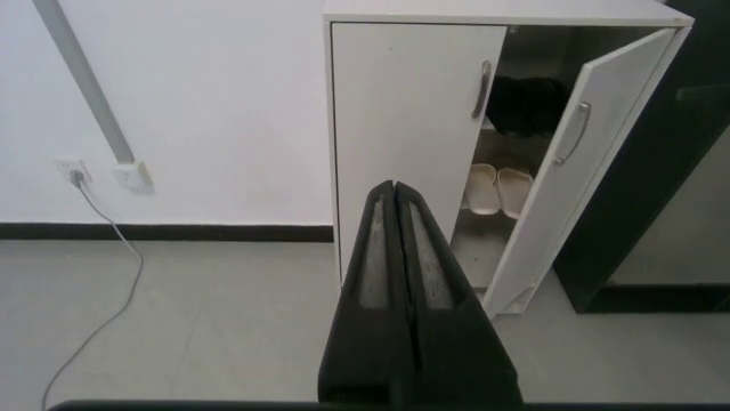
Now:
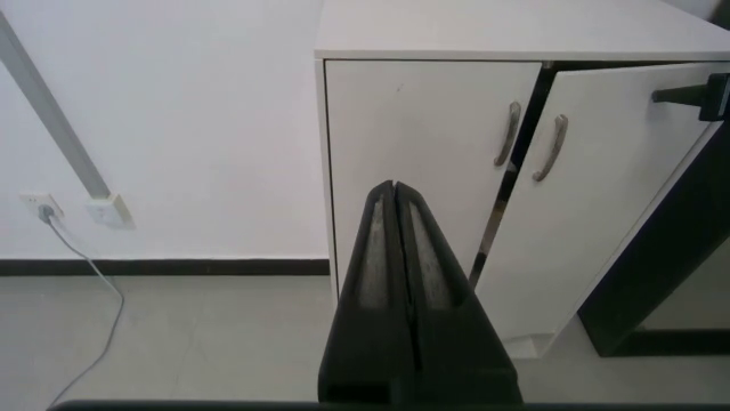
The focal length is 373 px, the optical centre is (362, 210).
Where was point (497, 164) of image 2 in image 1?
[474, 117]
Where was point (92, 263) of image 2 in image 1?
[116, 227]
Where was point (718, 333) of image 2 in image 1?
[681, 292]
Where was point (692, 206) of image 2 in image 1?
[649, 166]
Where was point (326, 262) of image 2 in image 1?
[331, 228]
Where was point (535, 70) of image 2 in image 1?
[502, 33]
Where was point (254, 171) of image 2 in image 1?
[266, 139]
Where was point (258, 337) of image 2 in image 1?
[266, 293]
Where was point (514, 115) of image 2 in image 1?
[486, 74]
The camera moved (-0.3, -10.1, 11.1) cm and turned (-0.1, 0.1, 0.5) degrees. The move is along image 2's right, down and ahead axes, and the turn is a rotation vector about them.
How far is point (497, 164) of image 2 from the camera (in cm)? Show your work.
Match in image 1: (474, 117)
Lens distortion: small
With the camera's turn undone = (474, 117) rotated by (0.1, -0.1, -0.5) degrees = (473, 115)
Shift in y = 115 - 164 = -49 px
Pixels from centre = 115 - 210 = -95 px
Depth = (focal length × move down - pixels from centre × move ahead) / shift = (373 × (-10.1) - (-95) × 11.1) / (-49) = (-3767.3 - (-1054.5)) / (-49) = -2712.8 / (-49) = 55.4 cm
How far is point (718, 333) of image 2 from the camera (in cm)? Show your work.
Match in image 1: (681, 292)
Lens distortion: too large to triangulate
Estimated depth ≈ 101.9 cm
